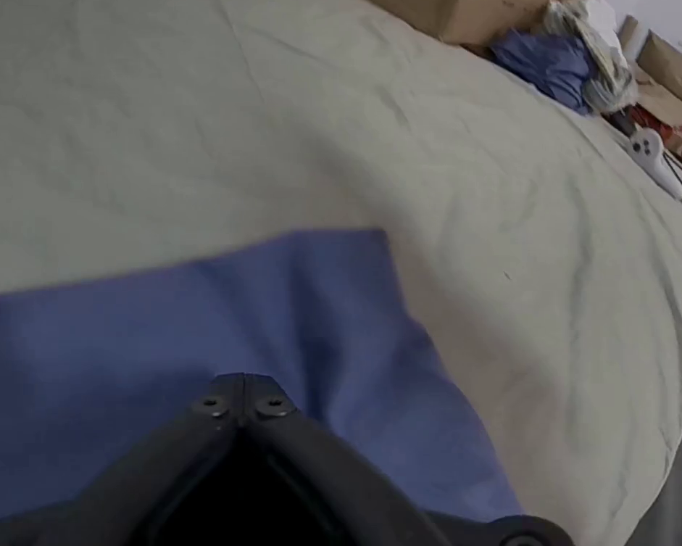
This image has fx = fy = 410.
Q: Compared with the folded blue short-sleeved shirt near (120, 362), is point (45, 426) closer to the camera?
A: yep
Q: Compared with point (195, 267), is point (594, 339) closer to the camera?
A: nope
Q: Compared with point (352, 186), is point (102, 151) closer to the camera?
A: yep
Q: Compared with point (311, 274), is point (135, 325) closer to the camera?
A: yep
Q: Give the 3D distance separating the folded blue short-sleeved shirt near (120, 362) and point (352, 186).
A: Approximately 0.193 m.
